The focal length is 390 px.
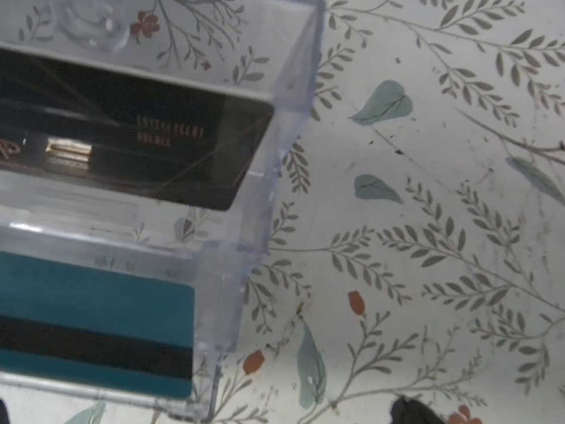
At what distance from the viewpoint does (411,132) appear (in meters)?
0.199

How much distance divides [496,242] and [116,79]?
0.614 feet

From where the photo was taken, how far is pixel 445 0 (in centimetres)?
21.6

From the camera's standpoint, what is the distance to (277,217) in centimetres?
17.4

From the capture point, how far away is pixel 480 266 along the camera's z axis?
0.650 ft

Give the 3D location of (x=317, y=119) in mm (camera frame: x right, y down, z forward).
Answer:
(15, -40, 187)

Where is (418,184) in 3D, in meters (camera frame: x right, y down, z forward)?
(0.060, -0.012, 0.196)

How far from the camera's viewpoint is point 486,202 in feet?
0.669

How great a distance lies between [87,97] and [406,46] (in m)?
0.174

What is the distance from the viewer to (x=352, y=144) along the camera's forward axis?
0.622 feet

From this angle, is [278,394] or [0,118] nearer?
[0,118]

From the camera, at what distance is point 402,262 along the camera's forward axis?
0.188 meters

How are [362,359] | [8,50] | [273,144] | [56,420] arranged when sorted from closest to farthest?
[8,50]
[273,144]
[56,420]
[362,359]

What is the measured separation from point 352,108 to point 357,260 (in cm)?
6.6

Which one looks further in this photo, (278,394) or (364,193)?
(364,193)

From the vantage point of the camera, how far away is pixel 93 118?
7.8cm

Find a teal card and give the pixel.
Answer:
(42, 306)

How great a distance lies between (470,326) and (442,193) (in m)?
0.056
